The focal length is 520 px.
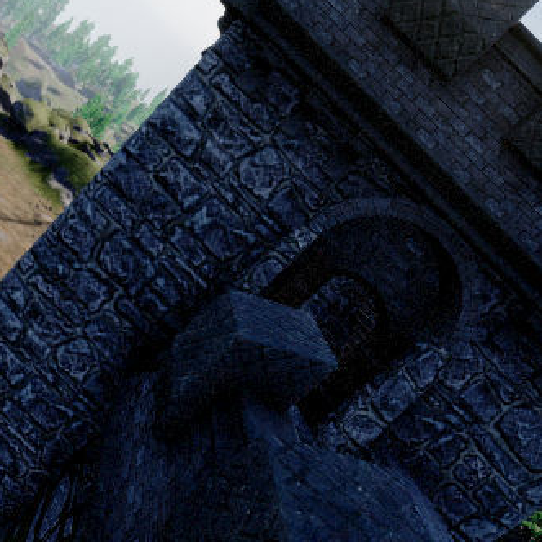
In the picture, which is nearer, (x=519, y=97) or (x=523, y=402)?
(x=519, y=97)

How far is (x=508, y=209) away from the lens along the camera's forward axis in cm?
860

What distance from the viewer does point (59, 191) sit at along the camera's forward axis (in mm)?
37534

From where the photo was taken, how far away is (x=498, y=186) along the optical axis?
27.9 feet

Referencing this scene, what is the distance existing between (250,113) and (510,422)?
692 cm

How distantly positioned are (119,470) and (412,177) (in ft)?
20.3

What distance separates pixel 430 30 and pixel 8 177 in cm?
3317

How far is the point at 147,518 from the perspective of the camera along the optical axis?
239 inches

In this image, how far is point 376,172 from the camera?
29.2 ft

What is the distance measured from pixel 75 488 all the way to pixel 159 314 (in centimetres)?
339

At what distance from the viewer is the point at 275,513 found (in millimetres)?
4032

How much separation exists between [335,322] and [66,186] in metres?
28.4

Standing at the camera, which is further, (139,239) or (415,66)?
(139,239)

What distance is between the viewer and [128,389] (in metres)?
8.97

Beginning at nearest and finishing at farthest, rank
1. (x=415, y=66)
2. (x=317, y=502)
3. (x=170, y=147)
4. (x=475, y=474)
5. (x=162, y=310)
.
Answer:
1. (x=317, y=502)
2. (x=415, y=66)
3. (x=170, y=147)
4. (x=162, y=310)
5. (x=475, y=474)

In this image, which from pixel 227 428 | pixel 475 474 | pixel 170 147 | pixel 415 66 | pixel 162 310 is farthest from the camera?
pixel 475 474

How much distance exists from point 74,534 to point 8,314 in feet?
13.3

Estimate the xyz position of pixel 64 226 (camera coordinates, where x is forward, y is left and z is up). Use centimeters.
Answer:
(913, 383, 84)

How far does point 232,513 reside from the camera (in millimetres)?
4336

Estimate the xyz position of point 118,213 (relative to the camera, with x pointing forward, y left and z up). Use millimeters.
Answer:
(9029, 2770, 1054)

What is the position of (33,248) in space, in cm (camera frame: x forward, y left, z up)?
(929, 451, 42)

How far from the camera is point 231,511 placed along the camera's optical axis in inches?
172

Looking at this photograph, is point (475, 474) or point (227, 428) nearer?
point (227, 428)
